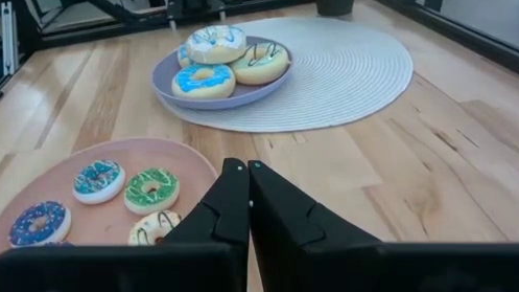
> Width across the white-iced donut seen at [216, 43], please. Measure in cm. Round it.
8
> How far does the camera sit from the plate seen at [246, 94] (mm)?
402
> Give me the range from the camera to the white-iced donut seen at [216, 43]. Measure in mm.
436
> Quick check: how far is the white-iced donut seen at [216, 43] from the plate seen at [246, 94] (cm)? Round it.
8
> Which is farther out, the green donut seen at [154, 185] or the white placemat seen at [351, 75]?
white placemat
